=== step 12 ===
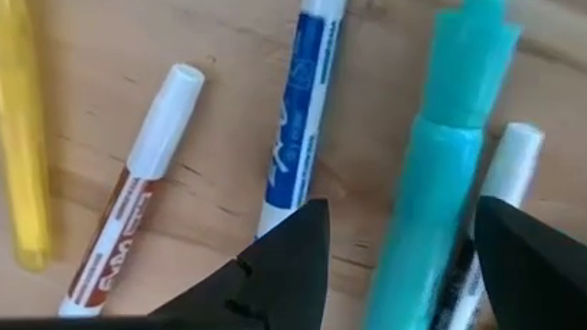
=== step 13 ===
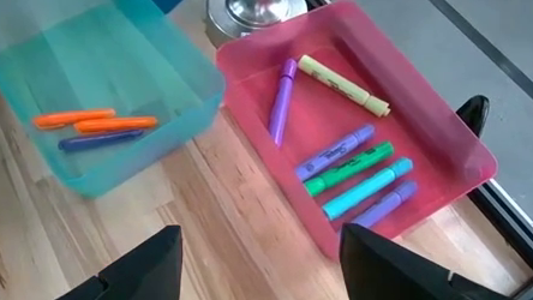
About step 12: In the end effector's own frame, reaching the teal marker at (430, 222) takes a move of 0.005m to the right, 0.002m down and 0.000m forward.
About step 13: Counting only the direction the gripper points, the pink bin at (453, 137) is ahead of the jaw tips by 0.301m.
